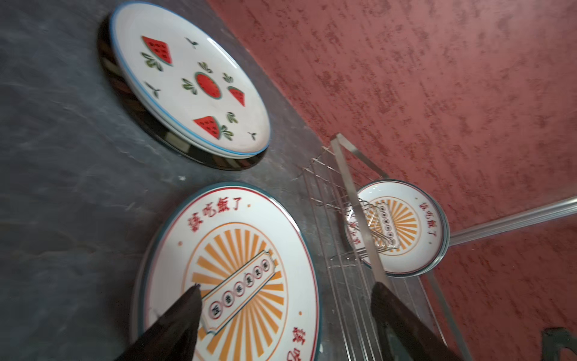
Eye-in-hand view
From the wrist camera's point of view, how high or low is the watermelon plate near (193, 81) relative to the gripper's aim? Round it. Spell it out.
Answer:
eight centimetres up
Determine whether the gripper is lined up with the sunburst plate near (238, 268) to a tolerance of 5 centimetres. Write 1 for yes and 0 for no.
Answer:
0
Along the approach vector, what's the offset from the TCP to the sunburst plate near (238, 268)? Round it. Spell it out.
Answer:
nine centimetres
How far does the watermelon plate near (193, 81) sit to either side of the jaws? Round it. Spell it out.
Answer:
eleven centimetres left
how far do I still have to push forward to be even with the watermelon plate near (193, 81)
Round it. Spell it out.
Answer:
twenty-two centimetres
